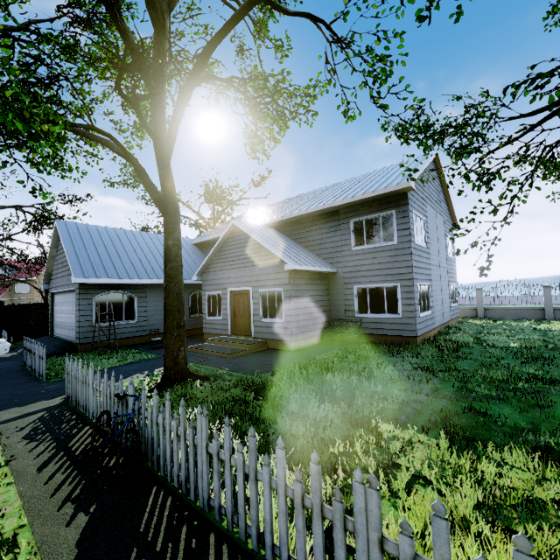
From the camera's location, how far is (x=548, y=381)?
6.47m

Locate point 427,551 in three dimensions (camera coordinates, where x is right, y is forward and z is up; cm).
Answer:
(130, 246, -239)

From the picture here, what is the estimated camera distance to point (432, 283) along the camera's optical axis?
1335 centimetres

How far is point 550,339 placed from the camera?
35.1 ft

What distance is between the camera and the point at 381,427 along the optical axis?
4609mm

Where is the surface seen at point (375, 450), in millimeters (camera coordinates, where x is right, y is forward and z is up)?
(1395, 4078, -2479)

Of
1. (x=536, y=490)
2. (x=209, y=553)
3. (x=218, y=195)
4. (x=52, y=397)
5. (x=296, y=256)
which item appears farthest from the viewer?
(x=218, y=195)

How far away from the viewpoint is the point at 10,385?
8453 millimetres

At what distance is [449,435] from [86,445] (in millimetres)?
5928

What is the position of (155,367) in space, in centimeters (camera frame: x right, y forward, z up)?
(-421, 945, -297)

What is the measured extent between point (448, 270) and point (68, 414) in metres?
18.2

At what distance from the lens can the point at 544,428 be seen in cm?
436

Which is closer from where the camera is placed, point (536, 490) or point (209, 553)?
point (209, 553)

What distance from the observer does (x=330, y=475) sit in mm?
3604

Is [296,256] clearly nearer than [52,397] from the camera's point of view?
No

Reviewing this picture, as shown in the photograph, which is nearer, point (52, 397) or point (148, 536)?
point (148, 536)

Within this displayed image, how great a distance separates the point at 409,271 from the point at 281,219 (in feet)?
22.3

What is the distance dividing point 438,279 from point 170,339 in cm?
1320

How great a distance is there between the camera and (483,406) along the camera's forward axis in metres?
5.24

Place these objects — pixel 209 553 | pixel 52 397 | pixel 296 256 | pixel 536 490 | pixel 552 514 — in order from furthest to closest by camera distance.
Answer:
pixel 296 256, pixel 52 397, pixel 536 490, pixel 552 514, pixel 209 553

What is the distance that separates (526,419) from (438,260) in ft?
37.4

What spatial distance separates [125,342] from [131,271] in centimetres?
359

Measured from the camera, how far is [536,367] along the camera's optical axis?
296 inches
